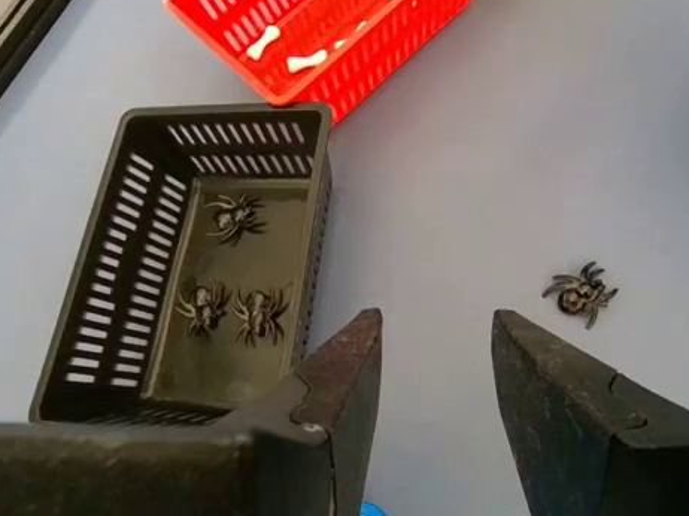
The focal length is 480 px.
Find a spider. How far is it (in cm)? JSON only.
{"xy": [583, 297], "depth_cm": 22.3}
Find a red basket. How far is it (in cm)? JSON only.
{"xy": [318, 9], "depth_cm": 31.0}
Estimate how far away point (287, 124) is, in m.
0.23
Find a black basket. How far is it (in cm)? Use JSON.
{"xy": [139, 372], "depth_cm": 24.7}
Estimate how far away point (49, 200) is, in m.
0.31
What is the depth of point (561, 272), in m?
0.23
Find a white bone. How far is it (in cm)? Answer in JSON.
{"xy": [272, 32], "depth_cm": 30.7}
